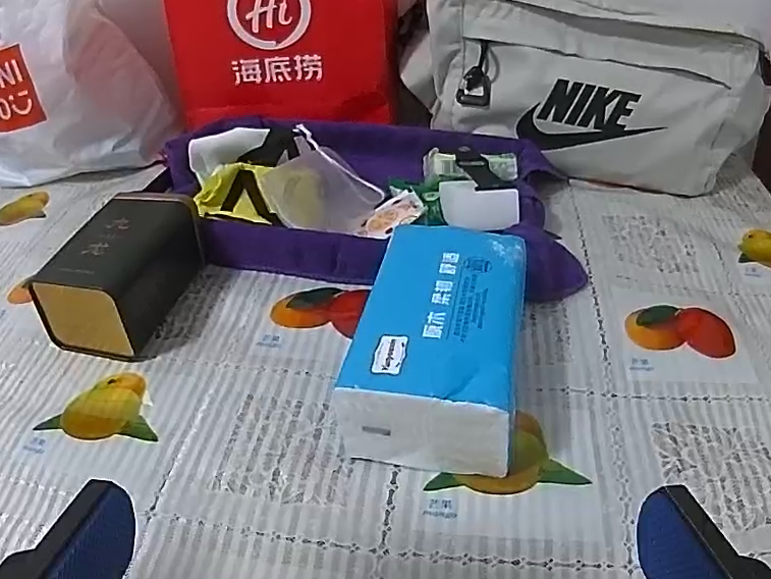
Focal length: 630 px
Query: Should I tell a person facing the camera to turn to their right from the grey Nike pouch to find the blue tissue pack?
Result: yes
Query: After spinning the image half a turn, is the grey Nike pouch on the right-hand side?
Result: no
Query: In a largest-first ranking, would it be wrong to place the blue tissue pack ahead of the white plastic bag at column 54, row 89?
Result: yes
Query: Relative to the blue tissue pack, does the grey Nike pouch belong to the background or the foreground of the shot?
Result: the background
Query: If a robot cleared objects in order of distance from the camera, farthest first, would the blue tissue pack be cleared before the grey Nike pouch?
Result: no
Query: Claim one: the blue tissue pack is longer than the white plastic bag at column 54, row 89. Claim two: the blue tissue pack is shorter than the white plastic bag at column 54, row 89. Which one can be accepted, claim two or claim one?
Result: claim two
